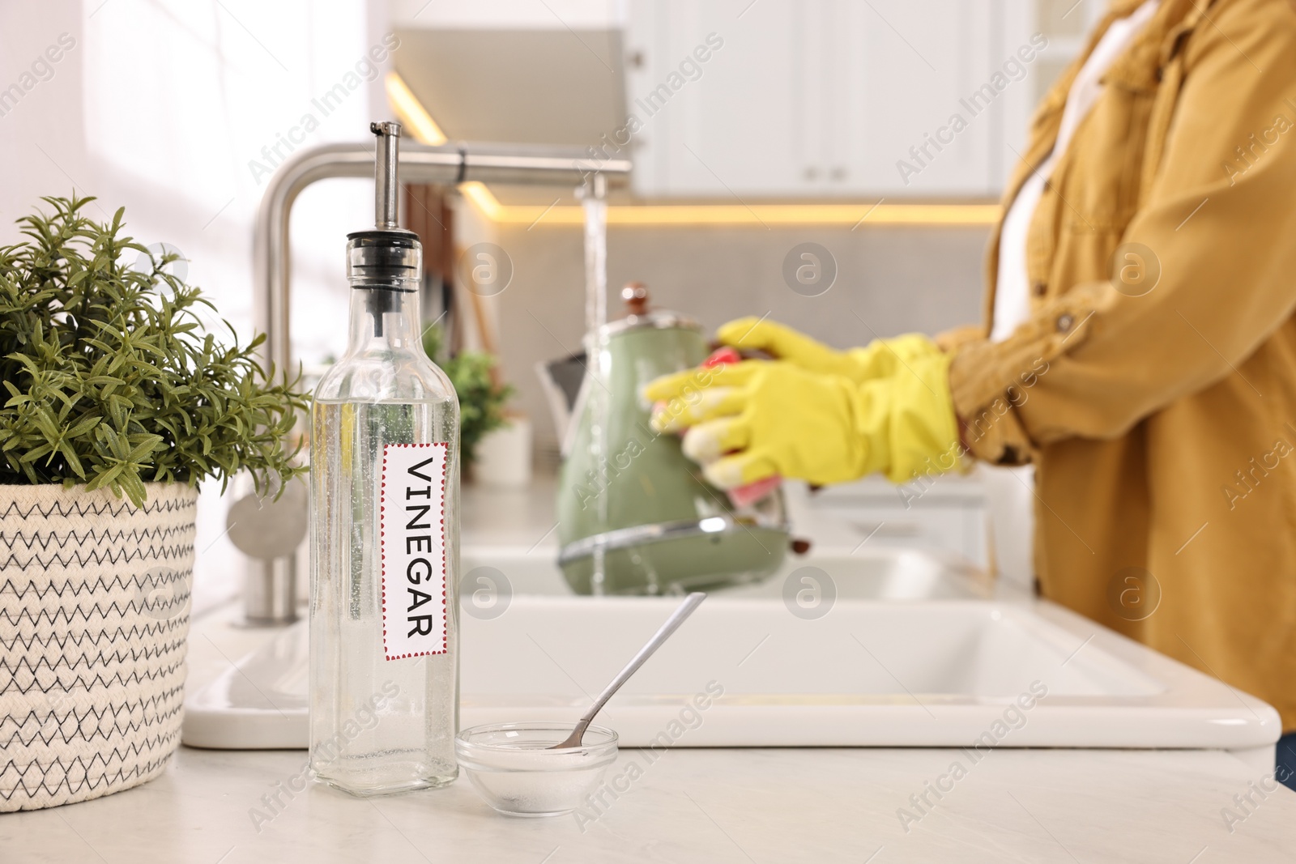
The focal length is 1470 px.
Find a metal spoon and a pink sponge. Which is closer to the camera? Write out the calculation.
Metal spoon: pixel (634, 666), depth ≈ 63.3 cm
Pink sponge: pixel (755, 486), depth ≈ 102.0 cm
Comparison: 63.3 < 102.0
Closer to the camera: metal spoon
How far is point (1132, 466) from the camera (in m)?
1.150
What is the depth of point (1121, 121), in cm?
112.0
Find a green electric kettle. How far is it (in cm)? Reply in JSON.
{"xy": [651, 477], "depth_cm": 101.6}
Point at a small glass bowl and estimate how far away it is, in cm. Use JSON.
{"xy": [535, 766], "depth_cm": 59.2}
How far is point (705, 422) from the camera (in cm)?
101.6
